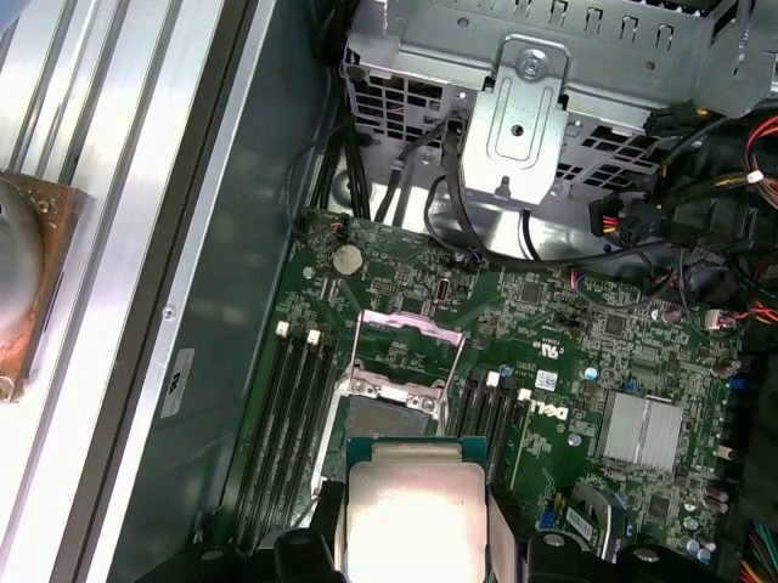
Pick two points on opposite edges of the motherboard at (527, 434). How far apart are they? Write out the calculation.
Real size ≈ 30.9 cm
Edges: (257, 373), (725, 479)
Apparent size = √((725 − 257)² + (479 − 373)²) = 480 px
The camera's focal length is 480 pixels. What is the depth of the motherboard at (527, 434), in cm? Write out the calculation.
Depth = focal length × real size ÷ apparent size = 480 × 30.9 ÷ 480 = 30.9 cm
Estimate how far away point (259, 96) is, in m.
0.20
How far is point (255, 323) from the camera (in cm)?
29.9
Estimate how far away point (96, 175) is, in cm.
35.3
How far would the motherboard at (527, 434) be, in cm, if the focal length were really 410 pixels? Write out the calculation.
Depth = focal length × real size ÷ apparent size = 410 × 30.9 ÷ 480 = 26.4 cm
